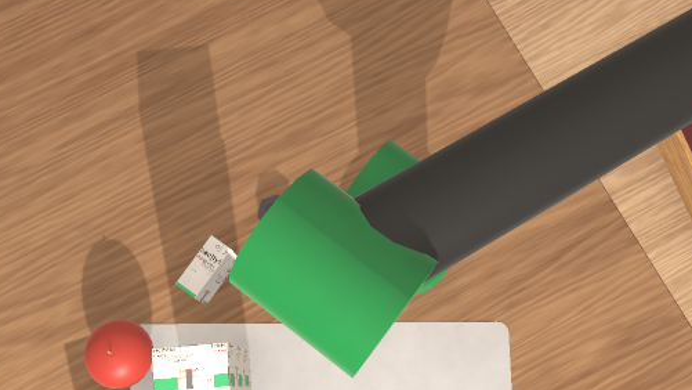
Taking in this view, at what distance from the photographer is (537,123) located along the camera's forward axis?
66.8cm

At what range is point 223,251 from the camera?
101.6 cm

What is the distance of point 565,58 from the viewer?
1955 millimetres

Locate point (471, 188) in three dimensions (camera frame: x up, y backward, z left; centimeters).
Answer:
(0.5, -64.6, -9.2)

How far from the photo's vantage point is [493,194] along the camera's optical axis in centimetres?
64.9

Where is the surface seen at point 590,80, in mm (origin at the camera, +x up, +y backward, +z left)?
(89, -688, -190)

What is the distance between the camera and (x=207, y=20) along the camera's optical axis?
1.167 m

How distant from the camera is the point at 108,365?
39.31 inches

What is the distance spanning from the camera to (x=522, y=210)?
0.665 meters

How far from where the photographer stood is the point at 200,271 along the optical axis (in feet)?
3.316

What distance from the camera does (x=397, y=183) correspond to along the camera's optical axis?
2.149ft

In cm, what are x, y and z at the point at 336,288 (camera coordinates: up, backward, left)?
(-6.4, -60.5, 0.7)
